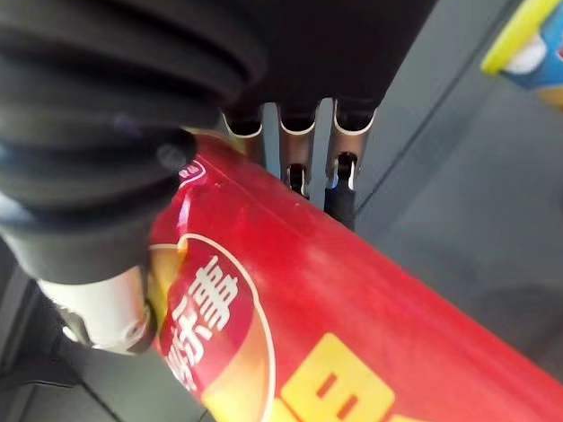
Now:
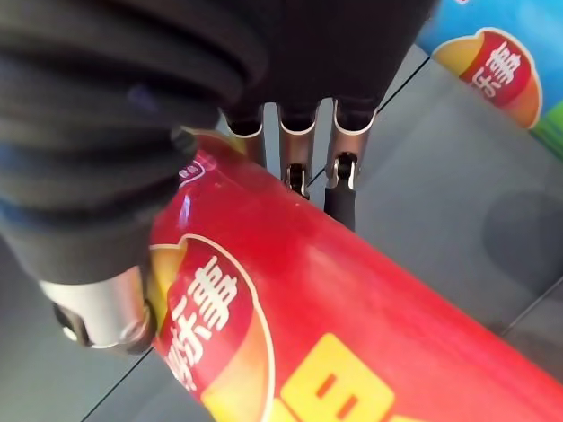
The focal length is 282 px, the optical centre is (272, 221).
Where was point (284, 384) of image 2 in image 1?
moved
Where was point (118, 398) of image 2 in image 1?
hidden
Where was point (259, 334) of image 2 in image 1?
moved
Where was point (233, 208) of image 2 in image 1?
moved
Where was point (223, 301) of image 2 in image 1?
moved
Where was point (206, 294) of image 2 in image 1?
moved
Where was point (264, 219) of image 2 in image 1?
moved
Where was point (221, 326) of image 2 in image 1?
moved
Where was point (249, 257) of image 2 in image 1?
moved
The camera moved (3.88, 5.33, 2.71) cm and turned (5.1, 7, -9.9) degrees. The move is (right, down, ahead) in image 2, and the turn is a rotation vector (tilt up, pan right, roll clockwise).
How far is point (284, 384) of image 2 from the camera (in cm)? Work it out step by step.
Same point in image 1: it moved, so can't triangulate
Estimated depth ≈ 6.8 cm
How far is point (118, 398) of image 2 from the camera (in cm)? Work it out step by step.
Same point in image 1: hidden, so can't triangulate
Estimated depth ≈ 32.5 cm
